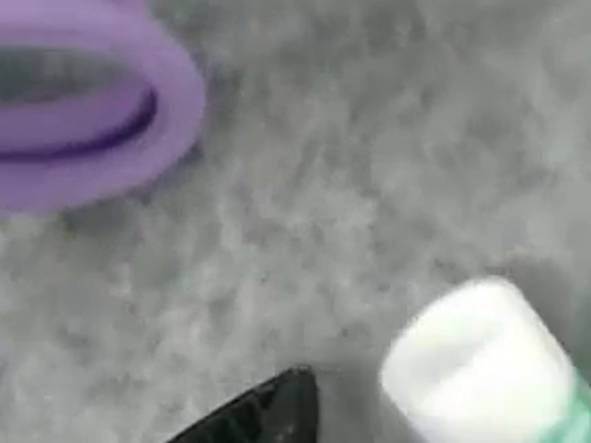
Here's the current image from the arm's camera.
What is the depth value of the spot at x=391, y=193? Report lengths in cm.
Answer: 11.3
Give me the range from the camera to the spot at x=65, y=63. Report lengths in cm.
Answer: 11.0
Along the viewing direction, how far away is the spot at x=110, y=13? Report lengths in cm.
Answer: 9.2
